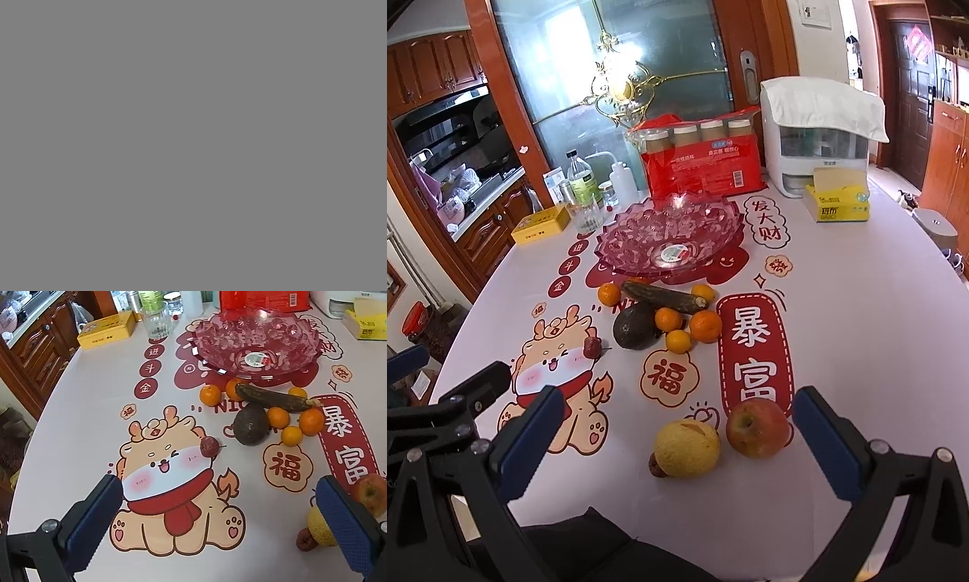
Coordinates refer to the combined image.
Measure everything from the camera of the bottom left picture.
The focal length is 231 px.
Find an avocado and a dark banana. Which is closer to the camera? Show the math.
Avocado: pixel (249, 424), depth ≈ 34.2 cm
Dark banana: pixel (272, 397), depth ≈ 38.6 cm
Depths: 34.2 < 38.6
Closer: avocado
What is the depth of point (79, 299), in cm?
159.4
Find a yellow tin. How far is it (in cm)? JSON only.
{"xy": [107, 331], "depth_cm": 60.9}
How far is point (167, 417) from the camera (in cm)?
42.8
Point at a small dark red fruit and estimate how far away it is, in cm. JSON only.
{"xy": [209, 446], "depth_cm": 35.3}
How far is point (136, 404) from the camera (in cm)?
45.8
